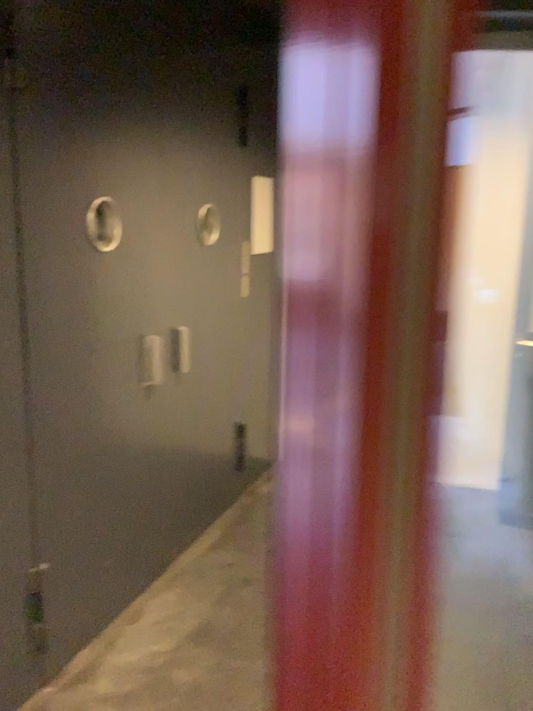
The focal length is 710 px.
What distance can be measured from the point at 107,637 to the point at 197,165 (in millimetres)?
2065

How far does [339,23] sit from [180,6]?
3.06 m

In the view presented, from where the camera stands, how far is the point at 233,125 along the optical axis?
12.0 ft

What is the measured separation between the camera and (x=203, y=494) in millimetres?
3707

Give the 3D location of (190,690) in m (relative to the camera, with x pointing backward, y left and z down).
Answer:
(-2.43, 0.26, 1.14)

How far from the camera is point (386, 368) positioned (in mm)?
301

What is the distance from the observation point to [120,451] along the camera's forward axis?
288 cm

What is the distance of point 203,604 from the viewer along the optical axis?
9.80 feet

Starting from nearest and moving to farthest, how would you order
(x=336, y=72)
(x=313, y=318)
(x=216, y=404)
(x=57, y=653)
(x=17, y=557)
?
1. (x=336, y=72)
2. (x=313, y=318)
3. (x=17, y=557)
4. (x=57, y=653)
5. (x=216, y=404)

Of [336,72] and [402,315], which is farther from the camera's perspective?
[402,315]

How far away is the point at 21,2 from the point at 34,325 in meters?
0.95

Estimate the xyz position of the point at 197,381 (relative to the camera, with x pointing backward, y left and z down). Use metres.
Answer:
(-3.53, 0.34, 0.13)

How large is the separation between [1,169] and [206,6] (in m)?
1.66

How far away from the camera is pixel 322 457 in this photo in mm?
306

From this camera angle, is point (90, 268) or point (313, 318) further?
point (90, 268)

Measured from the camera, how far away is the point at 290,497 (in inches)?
12.7

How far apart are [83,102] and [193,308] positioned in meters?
1.20

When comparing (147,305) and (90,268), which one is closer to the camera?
(90,268)

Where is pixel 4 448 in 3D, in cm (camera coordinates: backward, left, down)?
(-222, 81, 28)

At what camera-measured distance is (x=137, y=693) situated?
7.95 feet

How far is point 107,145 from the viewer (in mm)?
2604

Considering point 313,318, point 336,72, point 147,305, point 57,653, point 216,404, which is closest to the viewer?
point 336,72

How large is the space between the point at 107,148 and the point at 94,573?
160cm
